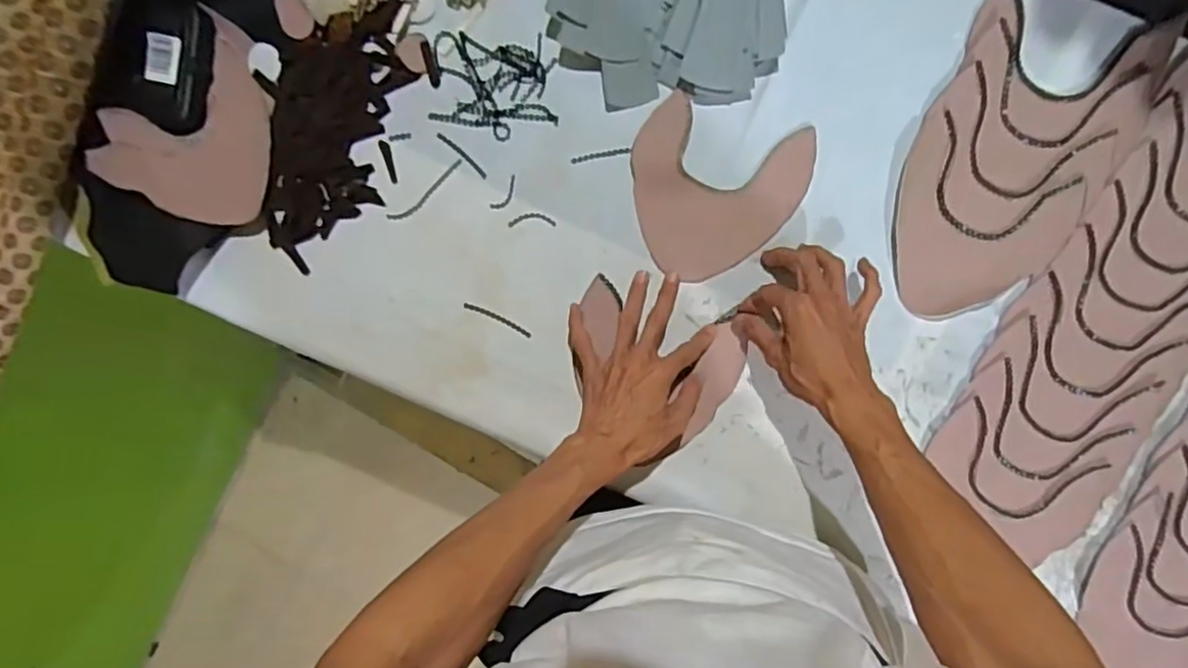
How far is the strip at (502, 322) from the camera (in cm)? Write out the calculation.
Endpoints: (463, 303), (531, 335)
Real span ≈ 7.4 cm
Span in the image = sqrt((531 - 463)^2 + (335 - 303)^2) = 75 px
Focal length ≈ 640 px
Distance = focal length * real span / span in the image = 640 * 7.4 / 75 = 63.1 cm
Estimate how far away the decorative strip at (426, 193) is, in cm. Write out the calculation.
Endpoints: (388, 220), (460, 163)
Real span ≈ 8.8 cm
Span in the image = sqrt((460 - 388)^2 + (220 - 163)^2) = 92 px
Distance = focal length * real span / span in the image = 640 * 8.8 / 92 = 61.2 cm
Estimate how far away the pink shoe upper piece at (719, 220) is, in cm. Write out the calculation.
Endpoints: (681, 94), (681, 282)
Real span ≈ 17.6 cm
Span in the image = 282 - 94 = 188 px
Distance = focal length * real span / span in the image = 640 * 17.6 / 188 = 59.9 cm
